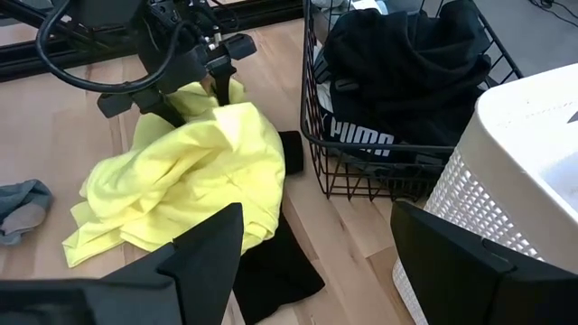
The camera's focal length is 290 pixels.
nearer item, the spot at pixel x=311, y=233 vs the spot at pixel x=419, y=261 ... The spot at pixel x=419, y=261.
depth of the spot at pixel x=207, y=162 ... 292 mm.
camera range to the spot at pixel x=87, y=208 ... 312 mm.
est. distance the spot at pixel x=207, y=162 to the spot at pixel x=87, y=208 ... 147 mm.
